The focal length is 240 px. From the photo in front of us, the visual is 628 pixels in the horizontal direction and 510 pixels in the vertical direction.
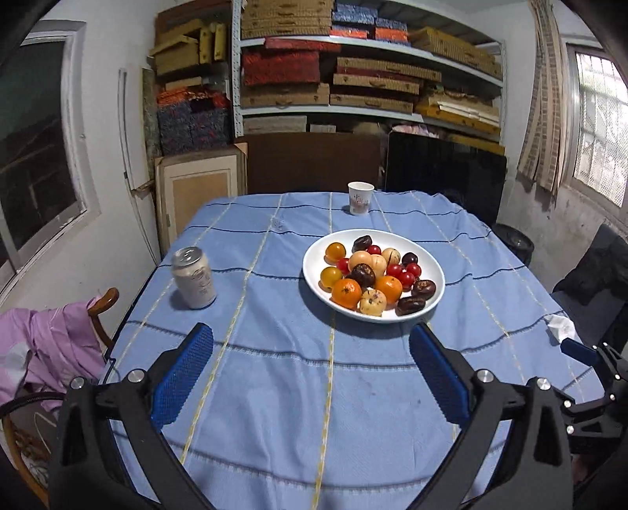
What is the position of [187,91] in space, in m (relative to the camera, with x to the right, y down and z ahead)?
(-0.838, -1.139, 1.192)

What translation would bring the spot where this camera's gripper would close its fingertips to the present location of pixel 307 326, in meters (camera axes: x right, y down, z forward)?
(-0.004, 0.067, 0.220)

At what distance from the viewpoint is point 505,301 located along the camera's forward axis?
1.188 ft

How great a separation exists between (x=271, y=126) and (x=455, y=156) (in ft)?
3.93

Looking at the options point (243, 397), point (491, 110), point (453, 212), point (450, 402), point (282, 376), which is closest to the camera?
point (450, 402)

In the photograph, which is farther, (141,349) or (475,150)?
(475,150)

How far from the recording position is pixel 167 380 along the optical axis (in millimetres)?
64

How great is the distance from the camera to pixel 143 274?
1.36 m

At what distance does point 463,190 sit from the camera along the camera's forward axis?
137.7 cm

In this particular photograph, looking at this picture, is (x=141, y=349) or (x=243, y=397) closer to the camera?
(x=243, y=397)

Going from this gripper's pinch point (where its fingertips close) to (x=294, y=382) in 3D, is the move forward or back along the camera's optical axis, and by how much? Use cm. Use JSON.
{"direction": "forward", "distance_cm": 14.0}

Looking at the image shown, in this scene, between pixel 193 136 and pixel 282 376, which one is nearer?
pixel 282 376

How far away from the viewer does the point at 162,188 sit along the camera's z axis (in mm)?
1347

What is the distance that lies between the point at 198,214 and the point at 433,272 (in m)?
0.65

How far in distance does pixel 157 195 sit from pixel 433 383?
174.4 cm

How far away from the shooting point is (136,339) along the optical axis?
29.6 cm

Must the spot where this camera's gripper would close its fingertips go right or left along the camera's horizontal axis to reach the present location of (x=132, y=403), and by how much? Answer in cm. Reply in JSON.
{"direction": "left", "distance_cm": 5.5}

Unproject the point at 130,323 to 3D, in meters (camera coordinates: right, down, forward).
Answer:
(-0.311, 0.112, 0.322)

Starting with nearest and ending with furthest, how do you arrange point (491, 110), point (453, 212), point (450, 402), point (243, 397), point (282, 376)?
1. point (450, 402)
2. point (243, 397)
3. point (282, 376)
4. point (453, 212)
5. point (491, 110)

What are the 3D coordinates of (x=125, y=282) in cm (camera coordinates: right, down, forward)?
(-114.9, 14.9, 117.7)

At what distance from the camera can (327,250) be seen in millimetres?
458

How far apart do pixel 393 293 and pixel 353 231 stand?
20.3cm

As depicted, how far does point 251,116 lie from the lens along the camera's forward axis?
1287 mm

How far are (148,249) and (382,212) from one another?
152.9cm

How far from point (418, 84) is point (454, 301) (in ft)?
4.62

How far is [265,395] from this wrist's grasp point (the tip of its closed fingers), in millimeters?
189

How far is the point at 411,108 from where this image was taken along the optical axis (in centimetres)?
121.5
